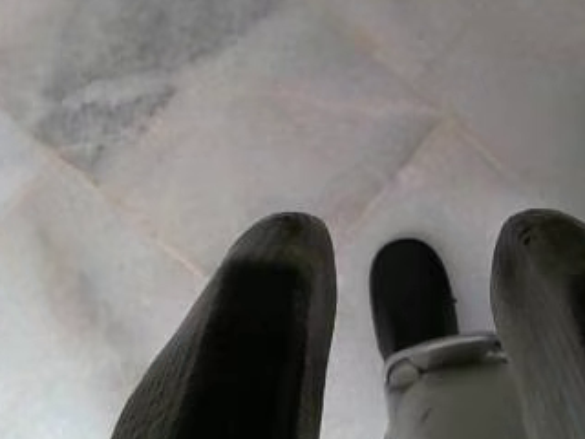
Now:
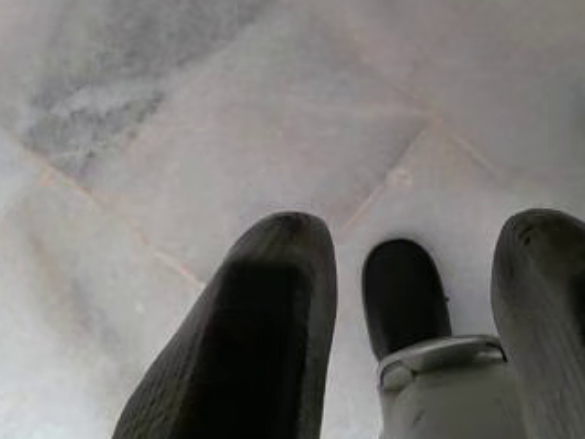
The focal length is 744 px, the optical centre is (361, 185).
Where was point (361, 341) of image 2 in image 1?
[367, 339]
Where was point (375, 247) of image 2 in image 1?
[384, 246]
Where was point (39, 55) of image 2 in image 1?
[51, 47]
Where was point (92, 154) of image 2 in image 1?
[101, 147]
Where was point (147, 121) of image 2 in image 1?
[157, 115]
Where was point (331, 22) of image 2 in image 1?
[344, 20]
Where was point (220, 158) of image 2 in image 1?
[230, 153]
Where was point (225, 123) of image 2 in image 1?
[236, 119]
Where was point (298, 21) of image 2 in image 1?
[311, 17]
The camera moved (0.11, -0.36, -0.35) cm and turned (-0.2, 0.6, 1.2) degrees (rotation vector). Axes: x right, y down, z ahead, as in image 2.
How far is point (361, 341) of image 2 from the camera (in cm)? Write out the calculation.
Match in image 1: (367, 339)
Lens distortion: small
Without the rotation = (367, 339) rotated by (0.2, -0.6, -1.2) degrees = (362, 336)
Parallax in y = 336 - 341 = -5 px, too small to triangulate
Depth by eye: about 67.4 cm
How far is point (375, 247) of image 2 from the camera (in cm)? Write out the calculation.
Match in image 1: (384, 246)
Lens distortion: small
Without the rotation = (384, 246) rotated by (0.2, -0.6, -1.2) degrees = (377, 243)
Parallax in y = 243 - 247 = -4 px, too small to triangulate
Depth by eye: about 67.7 cm
